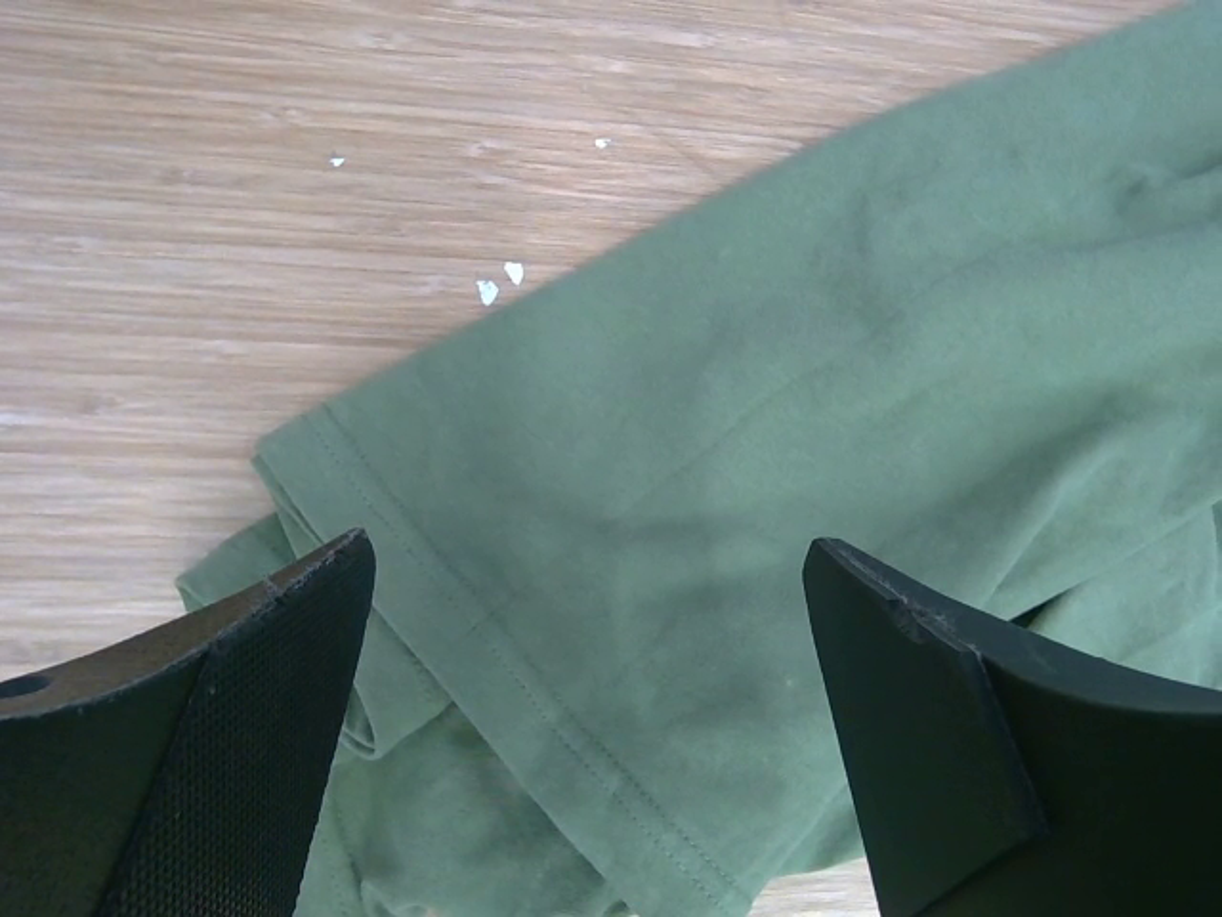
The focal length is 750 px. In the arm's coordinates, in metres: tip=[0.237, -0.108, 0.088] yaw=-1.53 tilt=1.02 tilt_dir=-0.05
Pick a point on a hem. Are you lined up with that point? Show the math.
Hem: at (497, 650)
Spot straight below the gripper: (560, 557)
Offset right in the image ≈ -0.018 m
Offset up in the image ≈ -0.026 m
Image right, in the arm's axes = (cos(yaw), sin(yaw)) = (cos(-1.53), sin(-1.53)) = (0.041, -0.999)
Image up, in the arm's axes = (-sin(yaw), cos(yaw)) = (0.999, 0.041)
Move = offset right * image right + offset up * image up = -0.018 * (0.041, -0.999) + (-0.026) * (0.999, 0.041) = (-0.027, 0.017) m
Goal = tip + move = (0.237, -0.108) + (-0.027, 0.017) = (0.210, -0.091) m
Distance to move = sqrt((-0.027)^2 + 0.017^2) = 0.032 m
Lined up (within 0.02 m)? 0.032 >= 0.02, so no
